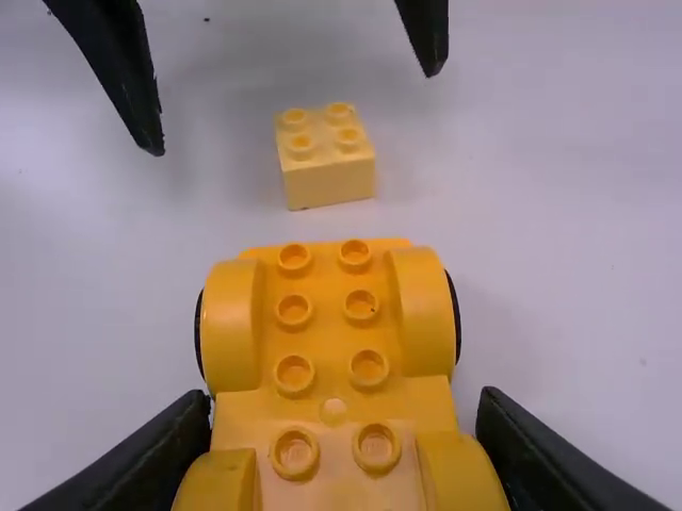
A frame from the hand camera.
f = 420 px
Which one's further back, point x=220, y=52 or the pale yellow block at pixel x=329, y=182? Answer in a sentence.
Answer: Out of point x=220, y=52 and the pale yellow block at pixel x=329, y=182, the one further from the camera is point x=220, y=52.
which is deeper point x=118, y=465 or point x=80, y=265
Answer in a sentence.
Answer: Out of point x=118, y=465 and point x=80, y=265, the one further from the camera is point x=80, y=265.
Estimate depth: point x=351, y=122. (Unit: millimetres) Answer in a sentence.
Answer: From the lens, point x=351, y=122 is about 151 mm away.
